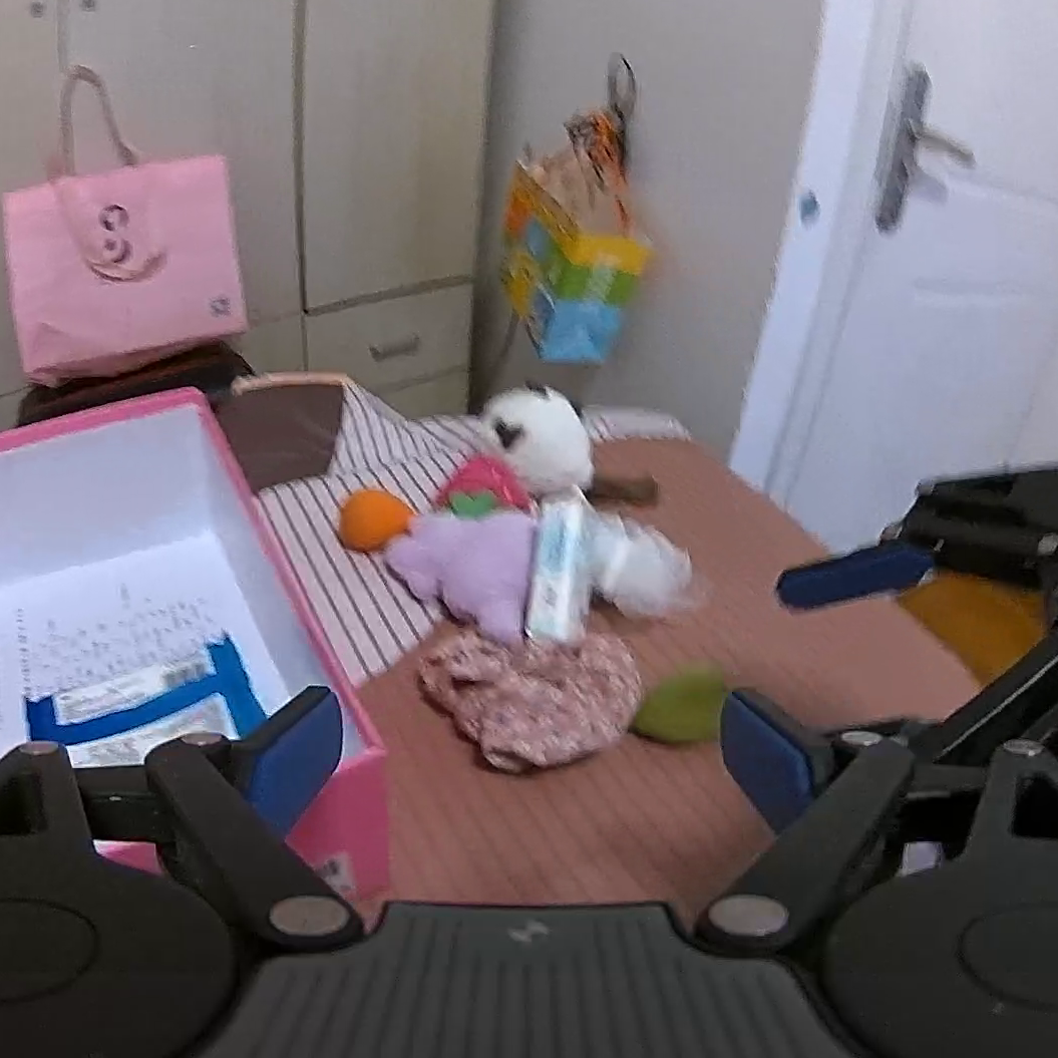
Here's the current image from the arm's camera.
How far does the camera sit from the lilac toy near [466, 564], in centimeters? Somewhere near 43 centimeters.
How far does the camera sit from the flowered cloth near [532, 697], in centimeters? Somewhere near 34 centimeters.
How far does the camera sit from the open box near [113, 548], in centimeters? Somewhere near 43 centimeters.
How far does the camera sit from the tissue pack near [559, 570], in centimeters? Somewhere near 41 centimeters.
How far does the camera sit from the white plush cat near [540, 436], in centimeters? Somewhere near 52 centimeters.
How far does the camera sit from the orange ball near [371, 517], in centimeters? Somewhere near 46 centimeters.
